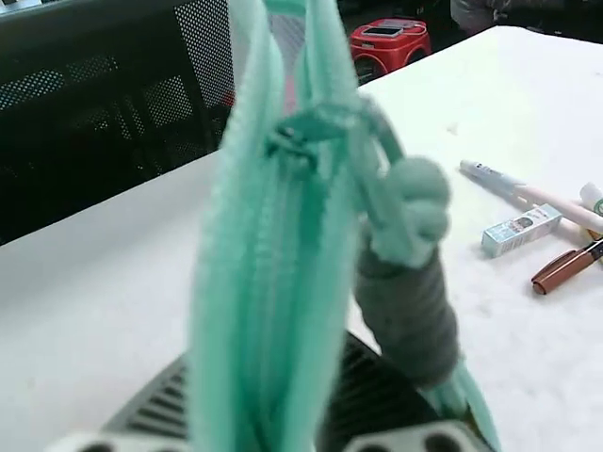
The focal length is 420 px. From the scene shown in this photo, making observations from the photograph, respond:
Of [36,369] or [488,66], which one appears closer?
[36,369]

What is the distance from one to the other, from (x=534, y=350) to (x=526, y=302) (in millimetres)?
37

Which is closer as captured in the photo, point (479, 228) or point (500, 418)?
point (500, 418)

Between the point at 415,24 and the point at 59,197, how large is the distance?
133.5 cm

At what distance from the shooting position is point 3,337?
33.7 centimetres

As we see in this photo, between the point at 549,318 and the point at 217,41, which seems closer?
the point at 549,318

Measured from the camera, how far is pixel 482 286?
30.1cm

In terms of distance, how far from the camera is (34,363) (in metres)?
0.31

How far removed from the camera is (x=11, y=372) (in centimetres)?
31.2

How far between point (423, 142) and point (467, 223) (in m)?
0.14

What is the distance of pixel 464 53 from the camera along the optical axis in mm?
627

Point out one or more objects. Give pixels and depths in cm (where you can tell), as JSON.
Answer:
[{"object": "mint mesh pouch", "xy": [273, 282]}, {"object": "worktop", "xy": [94, 282], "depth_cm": 36.6}, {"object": "white pen", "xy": [528, 194], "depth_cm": 34.8}]

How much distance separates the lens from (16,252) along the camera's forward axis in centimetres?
41.1

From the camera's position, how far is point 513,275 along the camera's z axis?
0.30 meters

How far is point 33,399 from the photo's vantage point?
292mm

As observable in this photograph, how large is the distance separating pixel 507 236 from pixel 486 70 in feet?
1.14

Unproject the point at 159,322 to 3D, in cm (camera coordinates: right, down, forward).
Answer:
(-10.9, 7.4, 32.4)

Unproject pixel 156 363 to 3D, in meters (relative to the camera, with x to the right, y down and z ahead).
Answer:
(-0.102, 0.096, 0.297)
